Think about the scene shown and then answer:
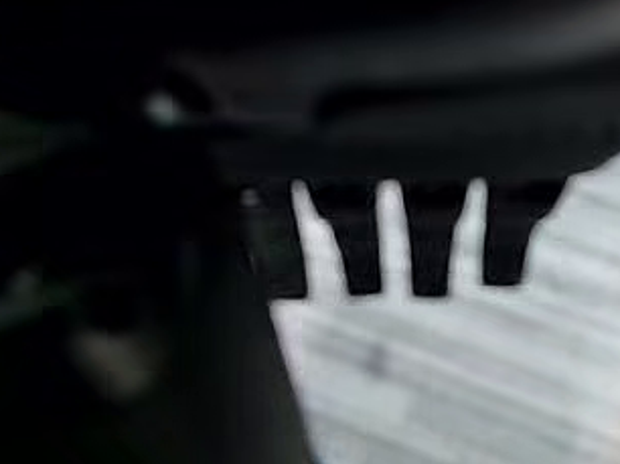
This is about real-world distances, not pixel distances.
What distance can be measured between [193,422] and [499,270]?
0.091 meters

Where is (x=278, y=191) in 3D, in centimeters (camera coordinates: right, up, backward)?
(-0.5, 0.7, -10.6)

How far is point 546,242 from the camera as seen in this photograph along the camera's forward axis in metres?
0.559

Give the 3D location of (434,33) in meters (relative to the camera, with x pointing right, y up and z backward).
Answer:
(0.010, 0.016, -0.049)

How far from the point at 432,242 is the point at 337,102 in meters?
0.076

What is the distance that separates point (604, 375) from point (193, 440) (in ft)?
1.805

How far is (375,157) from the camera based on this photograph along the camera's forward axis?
0.066 m

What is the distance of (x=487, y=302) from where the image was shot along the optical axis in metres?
0.561

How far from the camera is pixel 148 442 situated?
6.0 centimetres

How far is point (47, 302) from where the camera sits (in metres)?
0.058

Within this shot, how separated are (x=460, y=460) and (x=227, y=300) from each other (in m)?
0.535

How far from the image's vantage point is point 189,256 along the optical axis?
0.064 m

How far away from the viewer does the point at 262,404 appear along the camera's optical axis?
0.069 m

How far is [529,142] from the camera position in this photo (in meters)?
0.062

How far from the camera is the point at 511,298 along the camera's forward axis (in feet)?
1.826

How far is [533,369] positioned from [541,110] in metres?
0.536

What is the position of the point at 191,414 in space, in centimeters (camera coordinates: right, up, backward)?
(-1.2, -1.8, -6.2)
